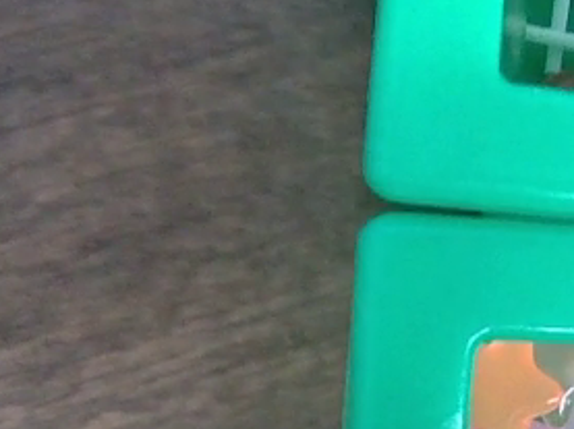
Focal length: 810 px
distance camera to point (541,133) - 7.7 centimeters
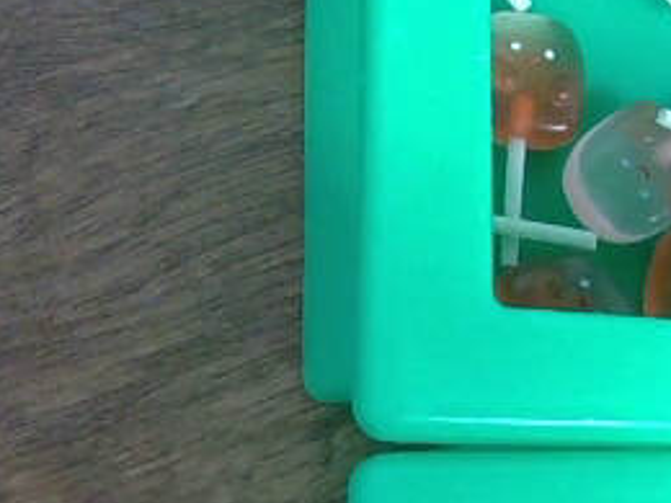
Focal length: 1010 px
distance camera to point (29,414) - 14.6 centimeters
